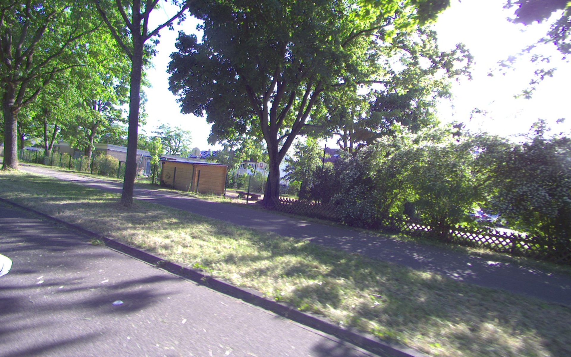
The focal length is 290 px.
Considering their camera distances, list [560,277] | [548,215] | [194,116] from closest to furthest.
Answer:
[560,277] → [548,215] → [194,116]

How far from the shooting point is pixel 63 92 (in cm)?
2032

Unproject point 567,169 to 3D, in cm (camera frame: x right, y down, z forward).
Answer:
(782, -46, 818)

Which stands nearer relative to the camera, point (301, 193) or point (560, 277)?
point (560, 277)

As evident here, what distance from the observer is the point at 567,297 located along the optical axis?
18.0 feet

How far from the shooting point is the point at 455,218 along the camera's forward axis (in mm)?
9484

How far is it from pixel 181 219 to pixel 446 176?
957cm

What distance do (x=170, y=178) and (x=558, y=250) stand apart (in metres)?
20.5

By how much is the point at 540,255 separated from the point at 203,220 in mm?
10618

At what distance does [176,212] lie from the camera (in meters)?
9.58

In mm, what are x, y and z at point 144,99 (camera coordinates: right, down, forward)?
(-17009, -10009, 34942)

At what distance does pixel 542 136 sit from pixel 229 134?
51.6ft

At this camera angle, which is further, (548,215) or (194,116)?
(194,116)

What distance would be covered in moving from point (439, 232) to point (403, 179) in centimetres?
226

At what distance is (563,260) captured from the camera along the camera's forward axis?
29.5 ft

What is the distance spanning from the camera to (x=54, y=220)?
695 centimetres

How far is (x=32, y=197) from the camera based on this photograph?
30.7 ft

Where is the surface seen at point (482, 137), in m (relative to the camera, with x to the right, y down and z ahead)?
(6.21, -1.49, 9.30)

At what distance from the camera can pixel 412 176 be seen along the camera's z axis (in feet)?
35.2

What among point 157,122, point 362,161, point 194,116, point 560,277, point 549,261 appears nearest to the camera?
point 560,277

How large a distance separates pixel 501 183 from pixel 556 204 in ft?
4.64

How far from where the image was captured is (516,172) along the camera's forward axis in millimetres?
9026

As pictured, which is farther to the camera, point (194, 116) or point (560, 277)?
point (194, 116)
